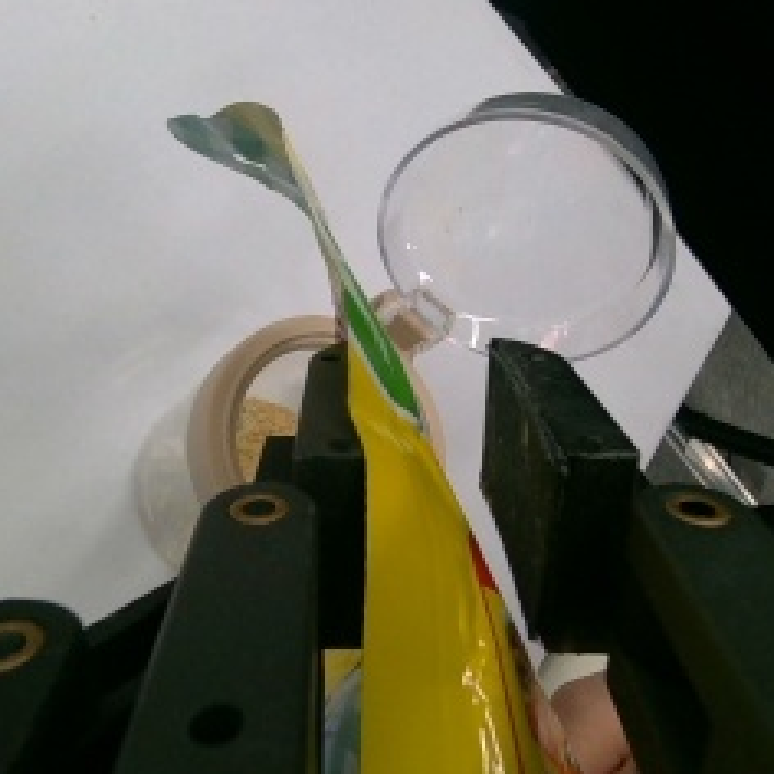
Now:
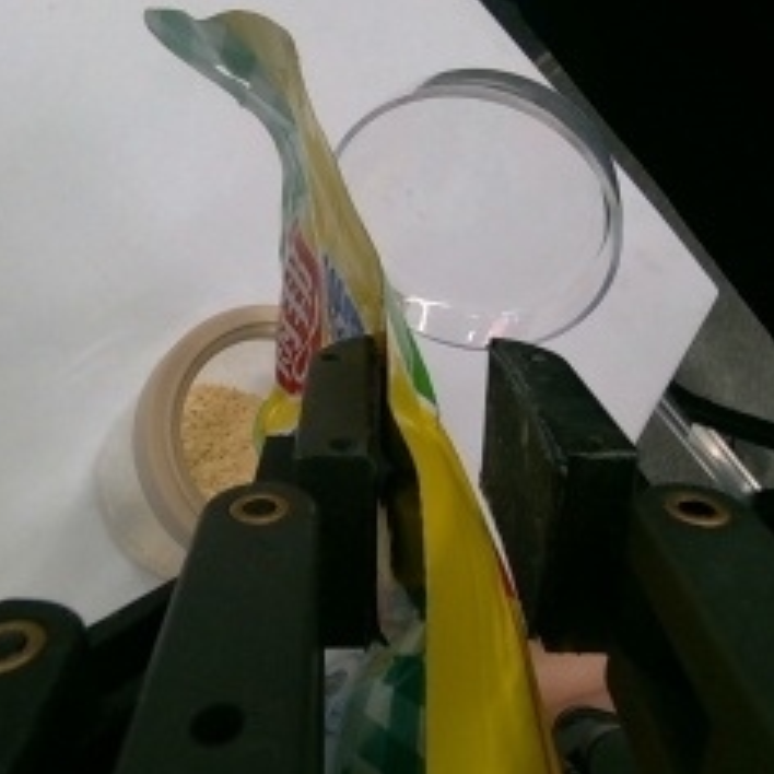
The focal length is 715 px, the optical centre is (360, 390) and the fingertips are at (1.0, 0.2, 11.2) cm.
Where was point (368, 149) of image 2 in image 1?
[426, 171]
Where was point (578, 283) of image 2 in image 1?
[627, 299]
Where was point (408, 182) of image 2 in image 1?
[462, 201]
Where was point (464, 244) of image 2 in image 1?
[514, 260]
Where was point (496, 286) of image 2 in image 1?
[547, 302]
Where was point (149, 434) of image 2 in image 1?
[207, 439]
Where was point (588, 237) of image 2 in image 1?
[637, 253]
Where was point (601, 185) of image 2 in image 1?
[652, 201]
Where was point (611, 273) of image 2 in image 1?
[664, 290]
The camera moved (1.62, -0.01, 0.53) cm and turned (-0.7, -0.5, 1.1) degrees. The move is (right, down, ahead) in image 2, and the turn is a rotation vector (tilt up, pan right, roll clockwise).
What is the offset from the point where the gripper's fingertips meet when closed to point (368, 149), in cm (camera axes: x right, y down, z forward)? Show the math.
In image 1: (426, 171)
Lens distortion: small
Without the rotation = (426, 171) rotated by (0.7, 0.5, -1.1) degrees = (428, 160)
Disparity in x = 428 − 368 = 60 px
Pixels from centre = 428 − 360 = 68 px
Depth = (focal length × move right − pixels from centre × move ahead) ÷ disparity = (715 × 1.62 − 68 × 0.53) ÷ 60 = (1158.3 − 36.04) ÷ 60 = 1122.26 ÷ 60 = 18.7 cm
Right of the camera = (x − centre x) × depth ÷ focal length = (368 − 360) × 18.7 ÷ 715 = 0.2 cm
Down from the camera = (y − centre y) × depth ÷ focal length = (149 − 390) × 18.7 ÷ 715 = -6.3 cm
Offset = (right, down, depth) − fingertips = (0.2, -6.3, 18.7) − (1.0, 0.2, 11.2) = (-0.8, -6.5, 7.5) cm
Would the fingertips close on that exact spot? no
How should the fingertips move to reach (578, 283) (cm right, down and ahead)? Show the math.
In image 1: (627, 299)
Lens distortion: small
Without the rotation = (627, 299) rotated by (0.7, 0.5, -1.1) degrees = (633, 285)
Disparity in x = 633 − 578 = 55 px
Pixels from centre = 633 − 360 = 273 px
Depth = (focal length × move right − pixels from centre × move ahead) ÷ disparity = (715 × 1.62 − 273 × 0.53) ÷ 55 = (1158.3 − 144.69) ÷ 55 = 1013.61 ÷ 55 = 18.4 cm
Right of the camera = (x − centre x) × depth ÷ focal length = (578 − 360) × 18.4 ÷ 715 = 5.6 cm
Down from the camera = (y − centre y) × depth ÷ focal length = (283 − 390) × 18.4 ÷ 715 = -2.8 cm
Offset = (right, down, depth) − fingertips = (5.6, -2.8, 18.4) − (1.0, 0.2, 11.2) = (4.6, -3.0, 7.2) cm
Would the fingertips close on that exact spot? no
